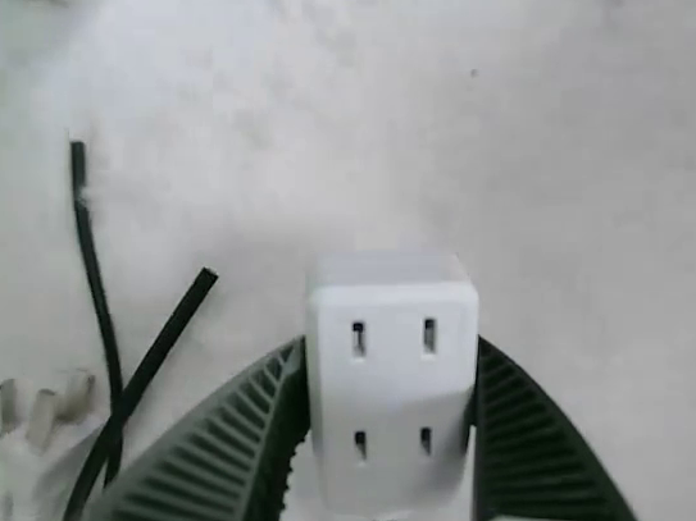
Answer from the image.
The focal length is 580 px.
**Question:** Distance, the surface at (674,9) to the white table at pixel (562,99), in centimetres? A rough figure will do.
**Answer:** I get 4cm.

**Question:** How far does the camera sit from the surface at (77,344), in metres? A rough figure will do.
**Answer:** Its depth is about 0.17m.

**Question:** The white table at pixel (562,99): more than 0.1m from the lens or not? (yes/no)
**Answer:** yes

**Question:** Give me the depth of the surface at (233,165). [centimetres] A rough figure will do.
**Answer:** The depth is 16cm.

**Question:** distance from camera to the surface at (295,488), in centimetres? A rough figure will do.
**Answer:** It's 17cm away.

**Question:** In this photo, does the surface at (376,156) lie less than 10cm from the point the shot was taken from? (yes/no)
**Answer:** no

